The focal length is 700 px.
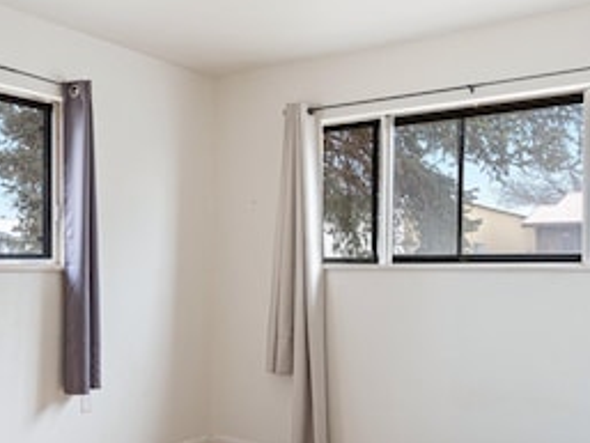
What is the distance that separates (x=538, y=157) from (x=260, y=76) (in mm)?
1881

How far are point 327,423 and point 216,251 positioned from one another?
1.43 m

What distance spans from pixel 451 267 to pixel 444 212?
1.12ft

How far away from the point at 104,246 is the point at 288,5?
171cm

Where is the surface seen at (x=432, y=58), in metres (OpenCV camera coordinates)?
(0.77, -0.93, 4.30)

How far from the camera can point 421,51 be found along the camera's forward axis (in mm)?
4339

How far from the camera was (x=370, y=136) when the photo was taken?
458 cm

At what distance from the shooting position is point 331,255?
15.2ft

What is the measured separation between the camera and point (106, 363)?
409 cm

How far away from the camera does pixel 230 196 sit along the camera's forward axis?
4966mm

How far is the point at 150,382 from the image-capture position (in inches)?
174

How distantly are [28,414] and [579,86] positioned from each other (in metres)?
3.37

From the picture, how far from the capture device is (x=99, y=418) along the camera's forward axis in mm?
4010

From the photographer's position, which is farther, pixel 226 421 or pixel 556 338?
pixel 226 421

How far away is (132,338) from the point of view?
429 cm

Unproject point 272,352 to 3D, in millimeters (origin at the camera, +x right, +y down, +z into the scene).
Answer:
(-165, 858, 4534)

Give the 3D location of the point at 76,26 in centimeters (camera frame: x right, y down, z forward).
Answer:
(-124, -110, 390)

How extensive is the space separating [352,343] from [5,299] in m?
2.13

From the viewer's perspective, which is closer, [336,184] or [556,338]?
[556,338]

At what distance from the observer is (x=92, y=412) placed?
396cm

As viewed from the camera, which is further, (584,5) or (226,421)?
(226,421)
